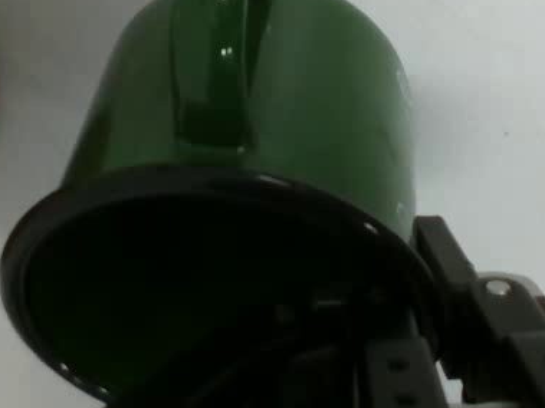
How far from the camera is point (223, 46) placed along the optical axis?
139 millimetres

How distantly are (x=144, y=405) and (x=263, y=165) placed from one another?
0.042 m

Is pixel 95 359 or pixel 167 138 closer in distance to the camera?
pixel 167 138

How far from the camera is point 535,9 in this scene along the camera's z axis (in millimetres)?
236

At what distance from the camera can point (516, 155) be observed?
0.254m

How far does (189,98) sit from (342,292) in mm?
45

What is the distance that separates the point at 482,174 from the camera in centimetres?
25.7

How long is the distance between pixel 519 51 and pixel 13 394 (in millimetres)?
191

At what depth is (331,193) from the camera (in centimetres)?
14.4

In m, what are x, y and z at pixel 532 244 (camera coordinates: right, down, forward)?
(0.079, 0.012, 0.267)

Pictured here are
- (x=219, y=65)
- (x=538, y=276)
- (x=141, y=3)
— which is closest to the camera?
(x=219, y=65)

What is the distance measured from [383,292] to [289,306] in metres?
0.017

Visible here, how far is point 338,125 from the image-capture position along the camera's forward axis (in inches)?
6.34

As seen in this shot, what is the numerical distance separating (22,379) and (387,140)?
0.169 metres

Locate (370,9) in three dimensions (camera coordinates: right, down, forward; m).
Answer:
(0.027, -0.053, 0.236)

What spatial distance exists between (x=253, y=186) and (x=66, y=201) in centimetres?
3.2

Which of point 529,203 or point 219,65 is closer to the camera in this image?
point 219,65

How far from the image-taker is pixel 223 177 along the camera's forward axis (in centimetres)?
13.9

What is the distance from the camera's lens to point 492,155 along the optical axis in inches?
10.01

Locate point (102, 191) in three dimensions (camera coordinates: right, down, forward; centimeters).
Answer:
(-2.8, -0.2, 14.3)

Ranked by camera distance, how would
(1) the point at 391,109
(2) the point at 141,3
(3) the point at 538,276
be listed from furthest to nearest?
(3) the point at 538,276
(2) the point at 141,3
(1) the point at 391,109

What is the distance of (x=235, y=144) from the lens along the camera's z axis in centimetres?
14.2

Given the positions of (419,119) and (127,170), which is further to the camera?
(419,119)
